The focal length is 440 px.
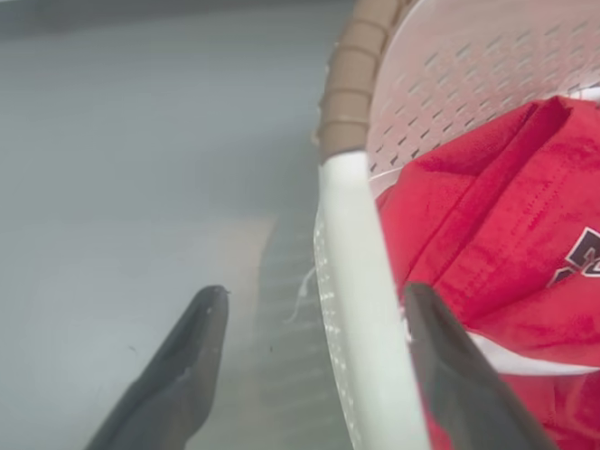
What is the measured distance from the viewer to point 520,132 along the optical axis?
0.653ft

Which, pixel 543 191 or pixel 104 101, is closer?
pixel 543 191

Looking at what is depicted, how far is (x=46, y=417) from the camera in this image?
0.23m

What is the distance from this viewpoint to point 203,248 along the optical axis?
0.25 meters

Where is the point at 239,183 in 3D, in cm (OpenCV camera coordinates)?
(-3.4, -2.3, 25.7)

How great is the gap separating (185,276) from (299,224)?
0.07 metres

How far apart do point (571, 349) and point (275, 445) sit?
0.15 metres

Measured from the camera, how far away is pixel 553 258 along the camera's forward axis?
0.605ft

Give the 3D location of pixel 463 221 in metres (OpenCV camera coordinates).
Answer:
(0.075, -0.001, 0.200)

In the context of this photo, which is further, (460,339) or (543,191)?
(543,191)

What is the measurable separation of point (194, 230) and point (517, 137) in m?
0.17

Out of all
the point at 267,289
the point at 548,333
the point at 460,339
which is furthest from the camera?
the point at 267,289

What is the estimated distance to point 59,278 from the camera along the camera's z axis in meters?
0.24

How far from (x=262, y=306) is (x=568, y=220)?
15.4 centimetres

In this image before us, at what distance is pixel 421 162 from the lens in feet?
0.72

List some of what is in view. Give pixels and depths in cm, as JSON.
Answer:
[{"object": "handle", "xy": [361, 281], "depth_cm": 7.7}]

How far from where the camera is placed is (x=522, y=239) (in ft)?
0.61

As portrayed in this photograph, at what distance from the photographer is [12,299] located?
24.0 cm
